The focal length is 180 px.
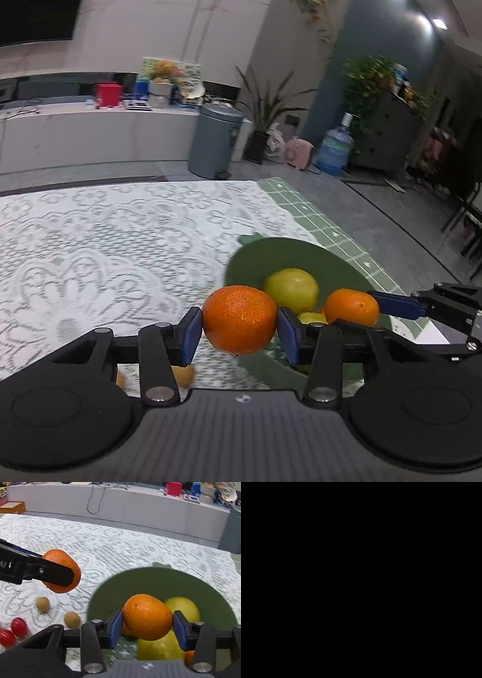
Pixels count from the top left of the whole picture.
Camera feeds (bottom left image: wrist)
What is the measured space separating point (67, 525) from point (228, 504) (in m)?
1.471

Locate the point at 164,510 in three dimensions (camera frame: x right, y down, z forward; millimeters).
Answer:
(364, -590, 1463)

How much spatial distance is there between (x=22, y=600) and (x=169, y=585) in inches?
10.77

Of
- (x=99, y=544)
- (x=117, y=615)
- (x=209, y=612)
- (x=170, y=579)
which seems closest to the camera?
(x=117, y=615)

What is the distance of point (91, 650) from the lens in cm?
7.3

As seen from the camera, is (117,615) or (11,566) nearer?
(11,566)

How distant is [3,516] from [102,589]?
70.2cm

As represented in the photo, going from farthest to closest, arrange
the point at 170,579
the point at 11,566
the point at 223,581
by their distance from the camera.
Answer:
1. the point at 223,581
2. the point at 170,579
3. the point at 11,566

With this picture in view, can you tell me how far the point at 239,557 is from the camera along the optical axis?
0.501 m

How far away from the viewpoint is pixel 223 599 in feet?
0.785

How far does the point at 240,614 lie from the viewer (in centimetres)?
32.0

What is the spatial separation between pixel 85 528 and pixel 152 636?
508 mm

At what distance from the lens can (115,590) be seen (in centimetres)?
27.6

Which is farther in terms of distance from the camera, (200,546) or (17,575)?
(200,546)

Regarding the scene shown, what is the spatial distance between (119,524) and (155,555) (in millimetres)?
1212

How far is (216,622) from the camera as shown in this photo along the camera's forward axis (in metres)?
0.243

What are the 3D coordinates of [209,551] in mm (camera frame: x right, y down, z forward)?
(270, -87, 515)

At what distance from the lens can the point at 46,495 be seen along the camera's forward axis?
165.1 centimetres

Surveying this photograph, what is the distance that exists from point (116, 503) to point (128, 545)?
117.8 centimetres

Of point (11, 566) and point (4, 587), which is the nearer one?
point (11, 566)

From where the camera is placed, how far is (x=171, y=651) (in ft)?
0.664

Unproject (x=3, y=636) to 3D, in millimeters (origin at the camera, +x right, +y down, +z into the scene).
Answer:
(-183, 87, 235)

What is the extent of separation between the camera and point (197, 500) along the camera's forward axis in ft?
4.596
